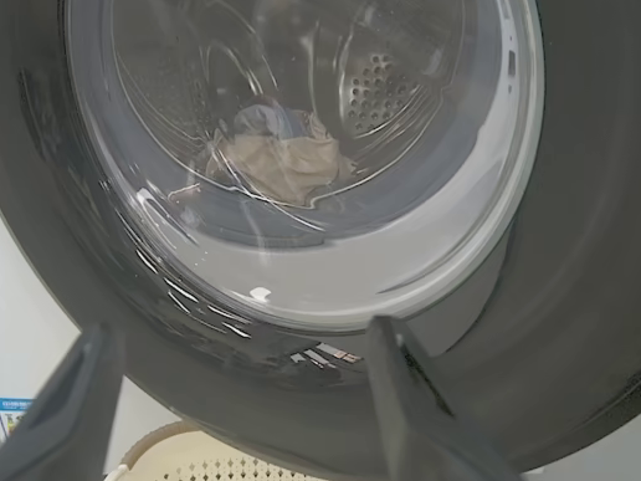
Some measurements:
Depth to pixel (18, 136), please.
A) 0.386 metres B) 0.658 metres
A
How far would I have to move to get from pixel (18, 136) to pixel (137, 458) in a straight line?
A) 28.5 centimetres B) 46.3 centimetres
A
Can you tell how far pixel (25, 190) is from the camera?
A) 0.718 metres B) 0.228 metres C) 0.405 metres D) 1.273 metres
C
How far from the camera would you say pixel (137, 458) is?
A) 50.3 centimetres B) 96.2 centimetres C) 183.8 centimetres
A
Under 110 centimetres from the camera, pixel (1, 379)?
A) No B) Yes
B
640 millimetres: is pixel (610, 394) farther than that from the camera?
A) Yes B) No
B
